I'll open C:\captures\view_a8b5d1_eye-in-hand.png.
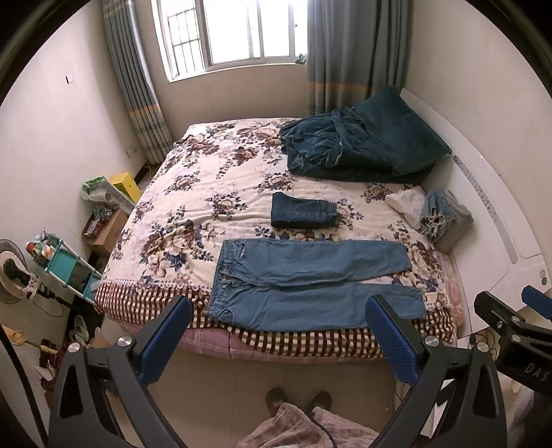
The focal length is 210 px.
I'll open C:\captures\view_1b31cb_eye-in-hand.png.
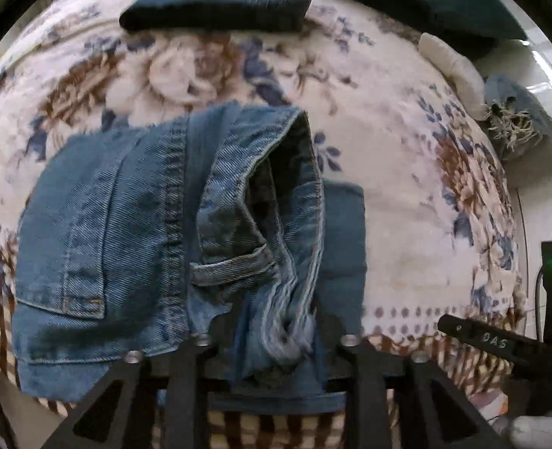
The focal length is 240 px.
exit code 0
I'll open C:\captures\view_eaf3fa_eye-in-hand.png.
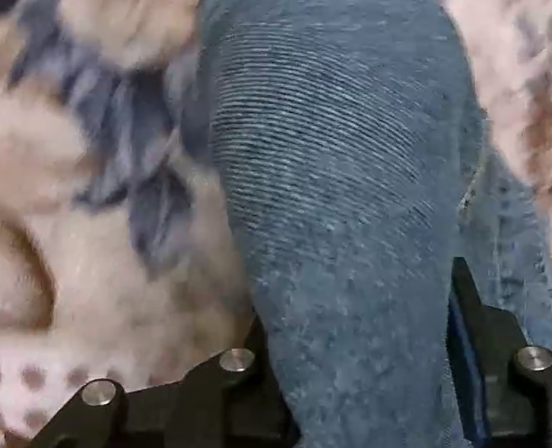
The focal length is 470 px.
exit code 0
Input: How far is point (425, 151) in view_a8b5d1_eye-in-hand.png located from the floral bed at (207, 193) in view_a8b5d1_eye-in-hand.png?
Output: 126.1 cm
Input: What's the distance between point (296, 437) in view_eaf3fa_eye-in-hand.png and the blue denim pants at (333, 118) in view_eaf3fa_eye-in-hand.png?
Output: 5.7 cm
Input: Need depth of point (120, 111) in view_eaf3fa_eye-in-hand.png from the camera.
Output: 18.5 cm
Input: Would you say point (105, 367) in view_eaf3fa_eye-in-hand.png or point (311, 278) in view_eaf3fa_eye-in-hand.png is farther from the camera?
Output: point (105, 367) in view_eaf3fa_eye-in-hand.png
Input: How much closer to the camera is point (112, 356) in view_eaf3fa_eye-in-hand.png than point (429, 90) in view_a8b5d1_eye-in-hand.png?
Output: 77.2 cm
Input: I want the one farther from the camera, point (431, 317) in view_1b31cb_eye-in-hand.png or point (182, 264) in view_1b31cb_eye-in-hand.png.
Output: point (431, 317) in view_1b31cb_eye-in-hand.png
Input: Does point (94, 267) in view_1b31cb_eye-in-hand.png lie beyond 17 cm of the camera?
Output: no
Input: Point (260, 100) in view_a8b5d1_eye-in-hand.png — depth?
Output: 170.4 cm
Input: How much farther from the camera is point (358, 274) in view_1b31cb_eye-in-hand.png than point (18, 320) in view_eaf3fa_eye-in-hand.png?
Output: 3.2 cm
